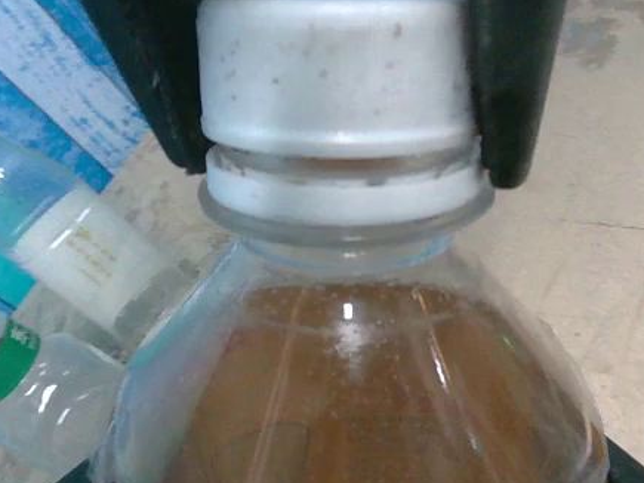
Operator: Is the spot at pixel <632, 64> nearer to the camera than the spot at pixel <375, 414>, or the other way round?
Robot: spot at pixel <375, 414>
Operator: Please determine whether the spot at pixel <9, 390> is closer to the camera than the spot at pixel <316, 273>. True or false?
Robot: False
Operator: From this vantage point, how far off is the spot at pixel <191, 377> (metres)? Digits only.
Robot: 0.069
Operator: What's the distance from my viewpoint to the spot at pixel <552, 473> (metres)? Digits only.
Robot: 0.064
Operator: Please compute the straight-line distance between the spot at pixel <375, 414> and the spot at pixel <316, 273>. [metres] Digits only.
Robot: 0.017
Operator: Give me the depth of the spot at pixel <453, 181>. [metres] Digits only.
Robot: 0.064
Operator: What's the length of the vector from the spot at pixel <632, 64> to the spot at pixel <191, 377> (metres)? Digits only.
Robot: 0.380
